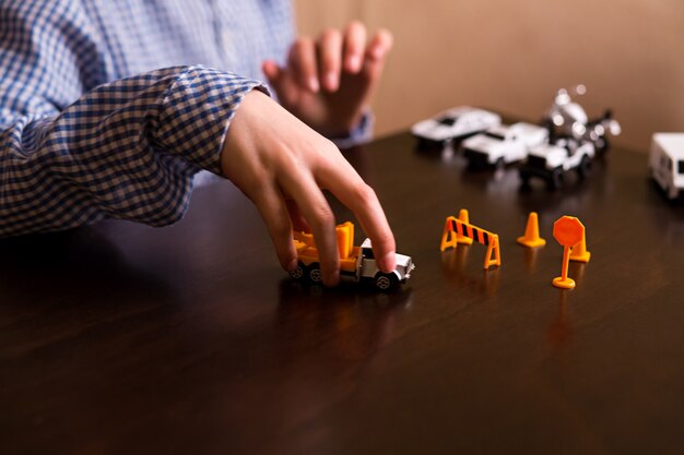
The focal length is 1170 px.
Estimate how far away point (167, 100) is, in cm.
66.9
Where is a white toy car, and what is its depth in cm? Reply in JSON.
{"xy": [453, 126], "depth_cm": 94.3}
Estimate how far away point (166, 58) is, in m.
0.962
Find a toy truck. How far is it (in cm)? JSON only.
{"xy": [349, 261], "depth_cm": 66.3}
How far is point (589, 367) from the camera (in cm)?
58.5
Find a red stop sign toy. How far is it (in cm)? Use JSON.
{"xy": [567, 240], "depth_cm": 67.1}
